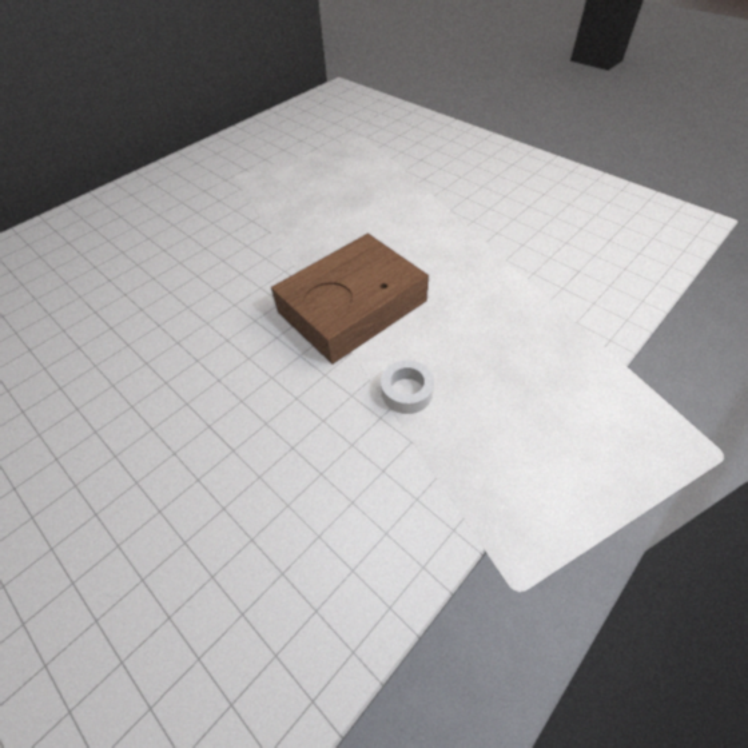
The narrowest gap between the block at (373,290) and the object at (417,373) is 50 millimeters.
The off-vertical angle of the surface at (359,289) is 89°.
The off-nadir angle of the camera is 37°.
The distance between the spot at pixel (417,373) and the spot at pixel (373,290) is 101 millimeters.
